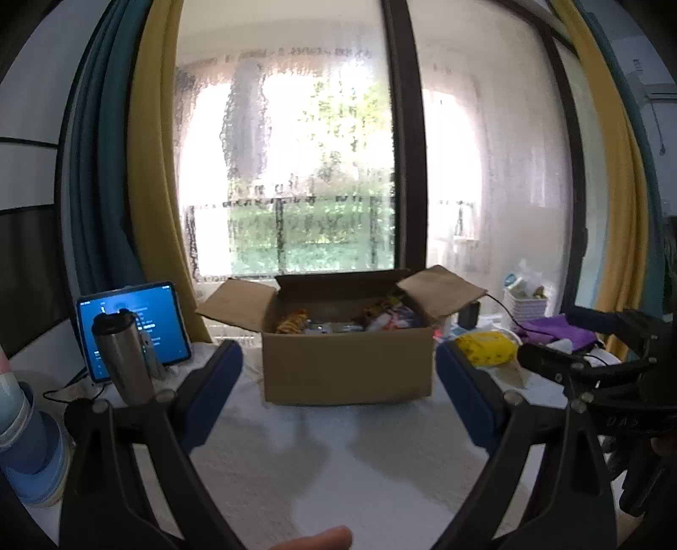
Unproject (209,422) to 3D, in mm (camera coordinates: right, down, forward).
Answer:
(-45, 53, 74)

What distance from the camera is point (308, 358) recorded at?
35.4 cm

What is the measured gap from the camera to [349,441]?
0.306 metres

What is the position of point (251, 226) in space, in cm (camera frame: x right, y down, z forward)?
(-21.2, -11.8, 62.1)

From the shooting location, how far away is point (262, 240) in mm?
633

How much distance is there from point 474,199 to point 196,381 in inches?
29.76

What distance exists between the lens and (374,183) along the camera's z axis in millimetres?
633

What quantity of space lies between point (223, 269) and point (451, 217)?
622 mm

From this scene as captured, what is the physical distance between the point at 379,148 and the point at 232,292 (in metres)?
0.497

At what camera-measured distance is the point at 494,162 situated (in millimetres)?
619

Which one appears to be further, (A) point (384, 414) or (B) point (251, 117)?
(B) point (251, 117)

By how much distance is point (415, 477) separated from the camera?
234mm

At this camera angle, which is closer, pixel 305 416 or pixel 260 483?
pixel 260 483

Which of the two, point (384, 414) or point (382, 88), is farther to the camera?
point (382, 88)

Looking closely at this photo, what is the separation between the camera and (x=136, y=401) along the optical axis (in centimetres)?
30.0

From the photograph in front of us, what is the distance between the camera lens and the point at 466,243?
66.9 centimetres

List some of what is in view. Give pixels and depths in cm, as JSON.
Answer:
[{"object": "white-covered table", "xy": [322, 466], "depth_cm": 26.3}, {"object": "lit tablet", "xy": [163, 326], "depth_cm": 43.8}, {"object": "open cardboard box", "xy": [347, 364], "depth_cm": 35.7}, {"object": "steel tumbler", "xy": [125, 356], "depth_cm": 28.6}]

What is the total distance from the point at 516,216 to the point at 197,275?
0.972m
